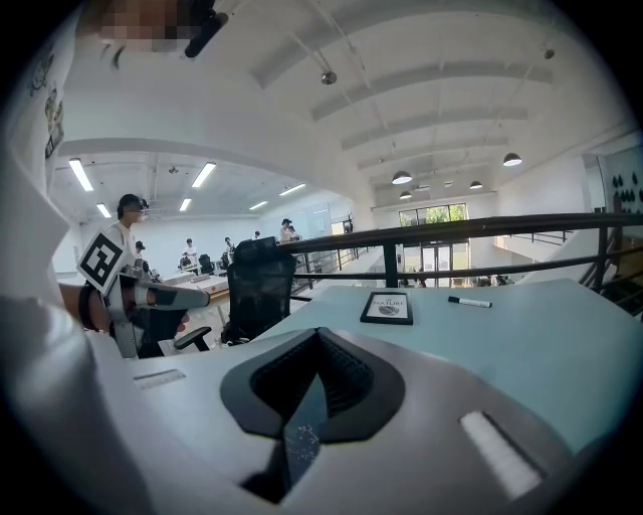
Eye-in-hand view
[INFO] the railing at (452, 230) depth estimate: 511 mm
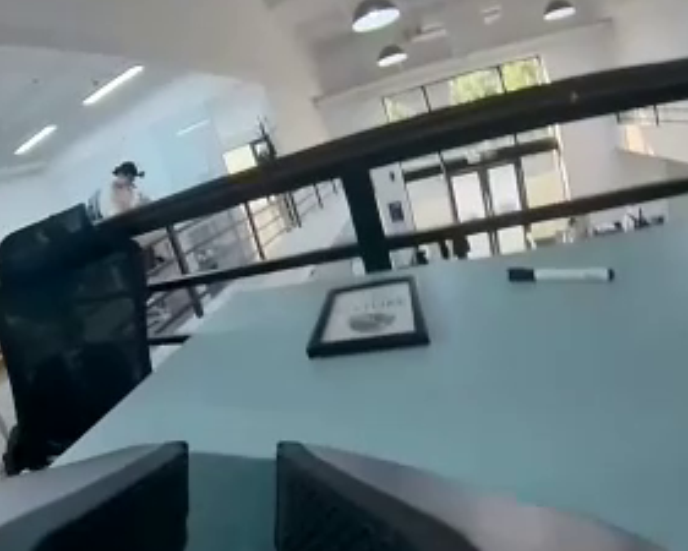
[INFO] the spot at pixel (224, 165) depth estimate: 4805 mm
